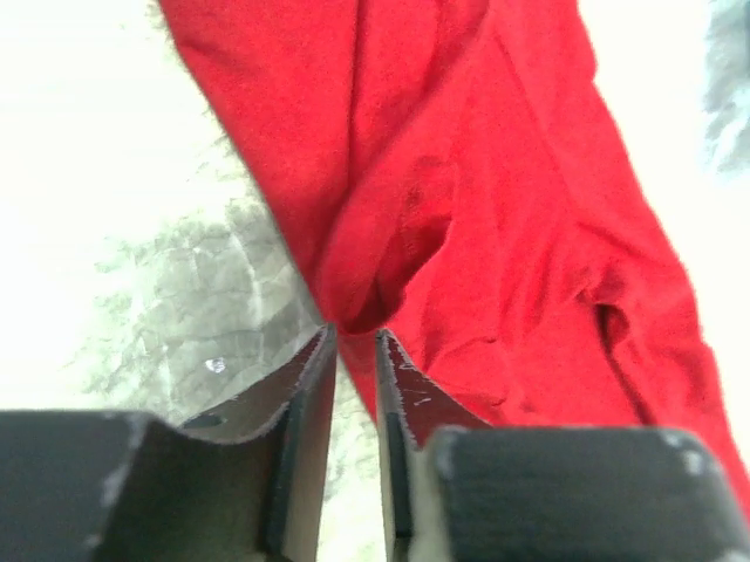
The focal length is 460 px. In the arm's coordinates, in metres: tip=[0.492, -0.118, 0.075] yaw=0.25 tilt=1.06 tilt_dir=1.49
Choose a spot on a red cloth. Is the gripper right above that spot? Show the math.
Red cloth: at (430, 145)
Spot straight below the gripper: (327, 336)
Gap right in the image ≈ 0.054 m
Gap up in the image ≈ 0.087 m
Image right, in the arm's axes = (cos(yaw), sin(yaw)) = (cos(0.25), sin(0.25)) = (0.969, 0.247)
Image up, in the arm's axes = (-sin(yaw), cos(yaw)) = (-0.247, 0.969)
Move = gap right × image right + gap up × image up = 0.054 × (0.969, 0.247) + 0.087 × (-0.247, 0.969) = (0.031, 0.098) m
Target = tip + move = (0.492, -0.118) + (0.031, 0.098) = (0.523, -0.020) m
Distance to move = √(0.031² + 0.098²) = 0.103 m
Lined up (within 0.02 m)? 0.103 ≥ 0.02, so no
